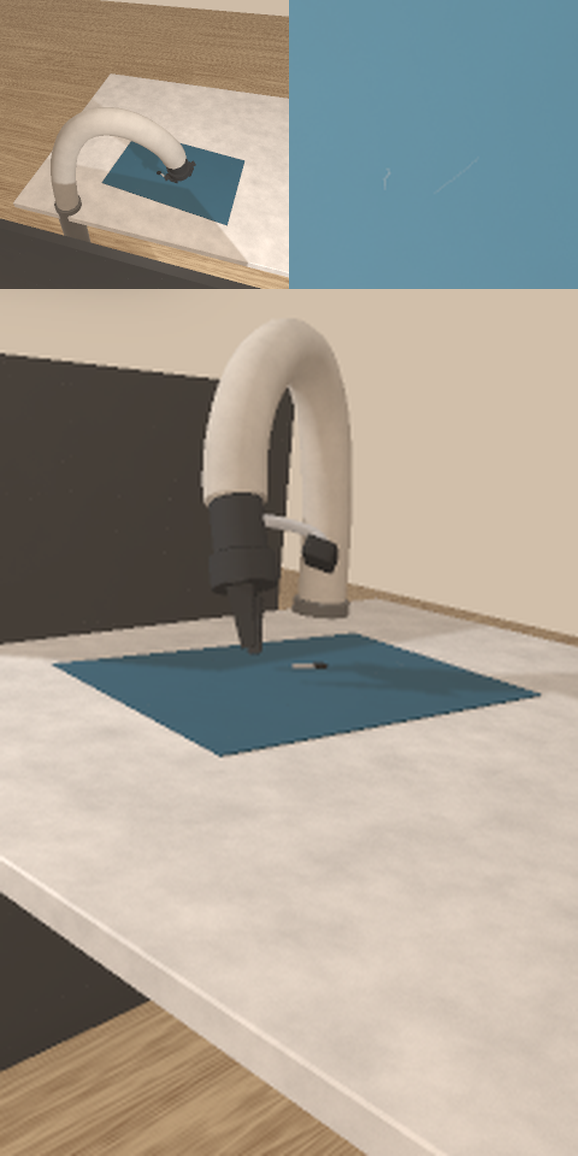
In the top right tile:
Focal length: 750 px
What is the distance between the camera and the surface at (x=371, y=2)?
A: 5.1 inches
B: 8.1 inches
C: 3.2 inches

A

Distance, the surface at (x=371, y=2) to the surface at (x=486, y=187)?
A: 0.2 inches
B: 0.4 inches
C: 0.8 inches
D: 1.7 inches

D

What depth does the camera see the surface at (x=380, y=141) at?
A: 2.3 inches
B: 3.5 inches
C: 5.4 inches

C

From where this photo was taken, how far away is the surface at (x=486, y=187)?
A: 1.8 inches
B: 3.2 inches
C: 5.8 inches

C

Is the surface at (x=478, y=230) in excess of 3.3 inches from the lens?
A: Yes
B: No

A

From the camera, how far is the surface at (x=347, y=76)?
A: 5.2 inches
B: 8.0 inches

A

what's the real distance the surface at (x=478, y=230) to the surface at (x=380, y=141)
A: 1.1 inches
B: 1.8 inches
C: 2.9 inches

A

